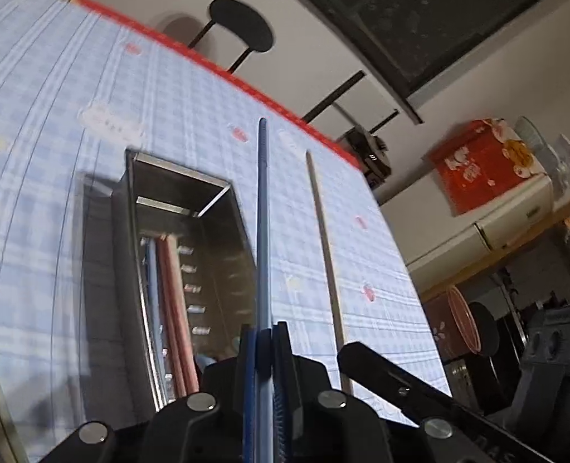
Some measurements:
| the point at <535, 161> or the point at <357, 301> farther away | the point at <535, 161> |
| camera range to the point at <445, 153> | 184 centimeters |
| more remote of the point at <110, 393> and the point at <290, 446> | the point at <110, 393> |
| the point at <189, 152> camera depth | 33 centimeters |
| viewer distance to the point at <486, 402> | 269 centimeters |
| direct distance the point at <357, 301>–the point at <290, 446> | 37 centimeters |
